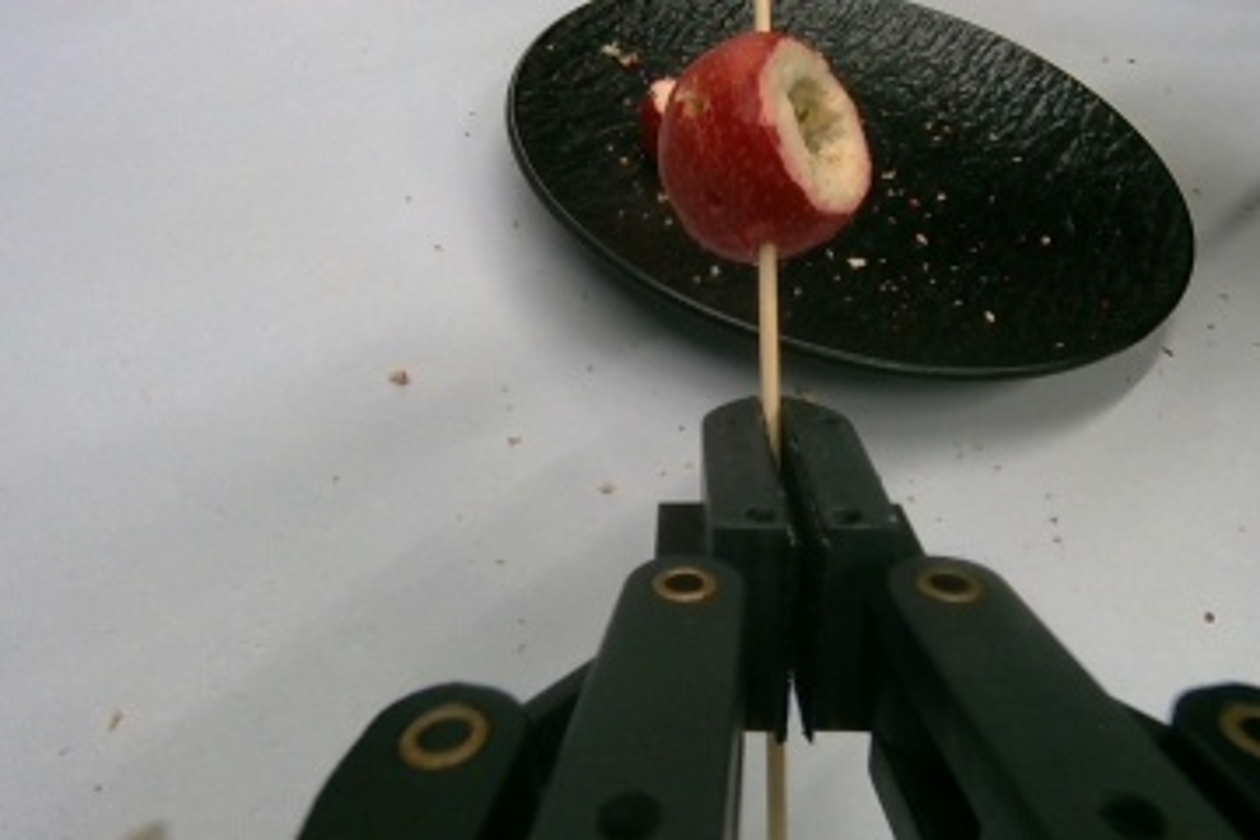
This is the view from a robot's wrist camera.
Input: Compute the depth of the fruit at x=764, y=155 in camera coordinates.
Output: 8 centimeters
Input: Does the fruit at x=764, y=155 surpass 0.99 centimeters in width? (Y/N)
Output: Y
